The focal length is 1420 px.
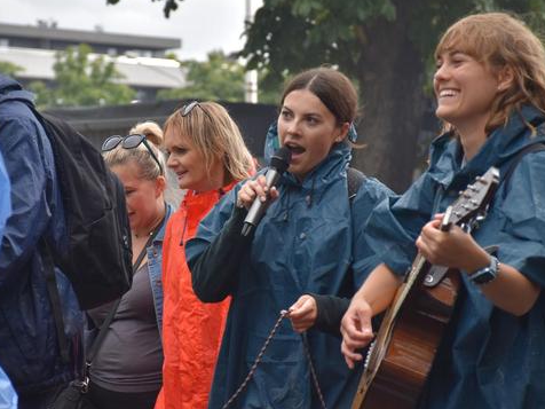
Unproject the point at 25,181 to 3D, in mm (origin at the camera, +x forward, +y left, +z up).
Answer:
(4291, 747, 69)

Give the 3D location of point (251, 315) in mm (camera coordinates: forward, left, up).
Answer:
(4706, 70, -368)

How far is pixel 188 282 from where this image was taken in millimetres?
5369

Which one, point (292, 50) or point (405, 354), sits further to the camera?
point (292, 50)

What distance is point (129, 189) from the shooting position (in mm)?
6163

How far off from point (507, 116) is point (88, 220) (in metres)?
1.49

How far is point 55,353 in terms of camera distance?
14.6 ft

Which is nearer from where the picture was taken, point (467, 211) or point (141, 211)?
point (467, 211)

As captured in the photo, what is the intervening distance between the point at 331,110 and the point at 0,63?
7257 cm

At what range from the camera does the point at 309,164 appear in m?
4.74

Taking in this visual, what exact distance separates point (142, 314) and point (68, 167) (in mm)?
1474

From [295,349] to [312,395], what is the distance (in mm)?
161

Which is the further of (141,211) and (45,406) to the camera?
(141,211)

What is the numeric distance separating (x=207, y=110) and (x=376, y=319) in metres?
1.82

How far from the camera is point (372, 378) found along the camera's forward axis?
3.78 metres

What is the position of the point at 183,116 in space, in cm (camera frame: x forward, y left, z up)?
(567, 35, 35)

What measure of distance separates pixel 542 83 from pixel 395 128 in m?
14.2

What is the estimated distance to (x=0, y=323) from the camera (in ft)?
14.1

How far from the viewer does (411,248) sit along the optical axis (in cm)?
396

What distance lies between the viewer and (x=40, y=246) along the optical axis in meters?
4.44

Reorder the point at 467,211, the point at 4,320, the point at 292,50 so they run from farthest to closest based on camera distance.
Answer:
the point at 292,50, the point at 4,320, the point at 467,211

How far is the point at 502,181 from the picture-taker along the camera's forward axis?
11.9 feet

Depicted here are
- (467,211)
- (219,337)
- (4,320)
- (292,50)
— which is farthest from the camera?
(292,50)
